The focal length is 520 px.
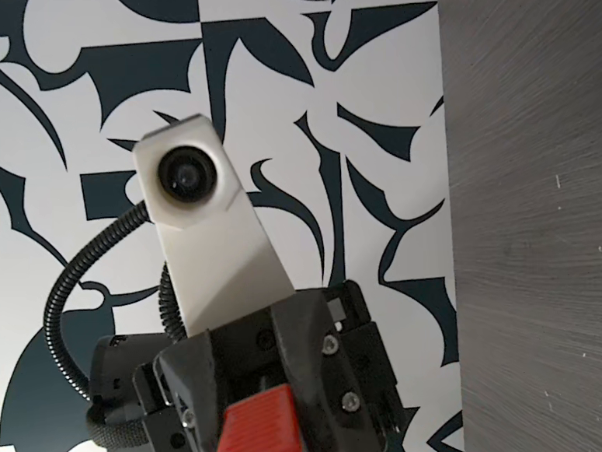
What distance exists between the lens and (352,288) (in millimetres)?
210

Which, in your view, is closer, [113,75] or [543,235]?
[543,235]

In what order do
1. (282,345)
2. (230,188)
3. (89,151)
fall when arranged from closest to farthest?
(282,345) < (230,188) < (89,151)

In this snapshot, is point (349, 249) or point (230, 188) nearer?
point (230, 188)

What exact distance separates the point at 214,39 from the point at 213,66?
3.1 cm

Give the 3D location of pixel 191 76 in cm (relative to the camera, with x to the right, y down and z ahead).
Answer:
(-14.3, -17.3, 71.1)

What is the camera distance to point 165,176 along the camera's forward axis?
0.198 meters

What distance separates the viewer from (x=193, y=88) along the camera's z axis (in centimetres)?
71.0

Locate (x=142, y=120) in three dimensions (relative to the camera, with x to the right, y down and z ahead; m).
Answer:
(-0.206, -0.121, 0.702)

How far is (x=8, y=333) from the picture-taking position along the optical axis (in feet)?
2.201

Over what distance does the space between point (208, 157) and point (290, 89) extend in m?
0.534

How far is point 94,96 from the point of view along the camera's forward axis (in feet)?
2.299

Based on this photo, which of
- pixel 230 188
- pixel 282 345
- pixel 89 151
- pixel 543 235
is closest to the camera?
pixel 282 345

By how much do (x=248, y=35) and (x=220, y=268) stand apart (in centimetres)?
56.8

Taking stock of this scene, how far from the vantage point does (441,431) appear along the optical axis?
0.697 metres

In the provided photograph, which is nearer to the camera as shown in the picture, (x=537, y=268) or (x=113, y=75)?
(x=537, y=268)

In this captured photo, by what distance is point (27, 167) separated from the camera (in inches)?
27.12

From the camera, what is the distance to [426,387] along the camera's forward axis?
70.0 centimetres

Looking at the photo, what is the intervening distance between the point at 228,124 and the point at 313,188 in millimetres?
134

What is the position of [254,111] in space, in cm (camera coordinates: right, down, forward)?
(-6.3, -13.3, 71.3)

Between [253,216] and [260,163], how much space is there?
51.1 centimetres

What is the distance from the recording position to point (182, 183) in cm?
20.0

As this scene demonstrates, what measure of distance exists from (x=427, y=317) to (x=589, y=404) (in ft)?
1.144
